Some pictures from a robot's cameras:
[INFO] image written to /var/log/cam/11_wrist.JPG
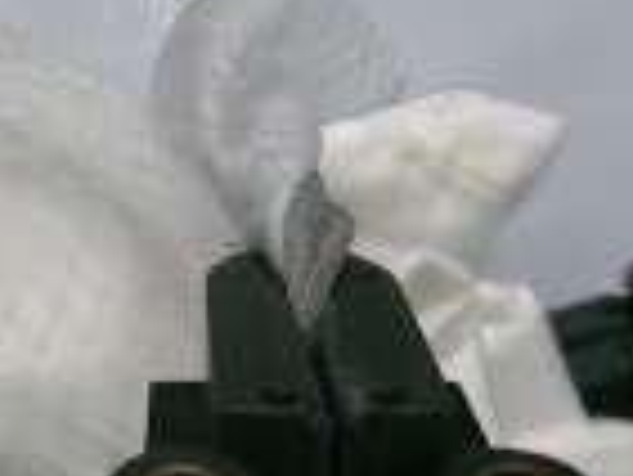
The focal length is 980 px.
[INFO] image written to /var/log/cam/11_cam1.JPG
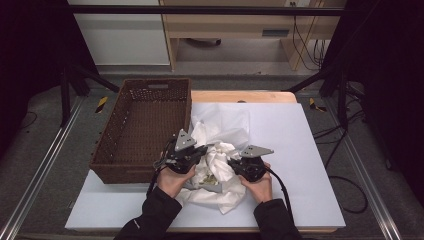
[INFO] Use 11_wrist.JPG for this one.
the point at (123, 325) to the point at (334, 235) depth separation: 2.6 cm
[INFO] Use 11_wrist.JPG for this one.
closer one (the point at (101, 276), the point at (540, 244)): The point at (101, 276)
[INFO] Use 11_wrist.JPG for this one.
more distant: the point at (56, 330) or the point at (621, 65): The point at (621, 65)
